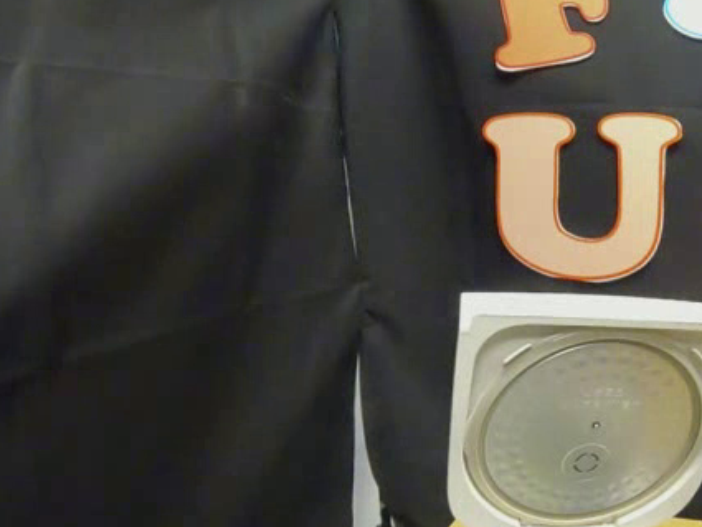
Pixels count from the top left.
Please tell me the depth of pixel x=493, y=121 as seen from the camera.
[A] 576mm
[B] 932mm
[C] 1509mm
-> B
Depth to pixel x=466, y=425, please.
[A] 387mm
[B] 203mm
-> A
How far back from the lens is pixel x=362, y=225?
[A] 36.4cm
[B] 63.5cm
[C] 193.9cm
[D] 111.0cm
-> D
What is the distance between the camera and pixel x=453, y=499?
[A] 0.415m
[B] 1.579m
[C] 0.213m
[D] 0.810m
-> A
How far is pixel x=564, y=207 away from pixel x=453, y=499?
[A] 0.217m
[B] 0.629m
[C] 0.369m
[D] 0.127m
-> B
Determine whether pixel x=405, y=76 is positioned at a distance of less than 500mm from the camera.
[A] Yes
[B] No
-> B
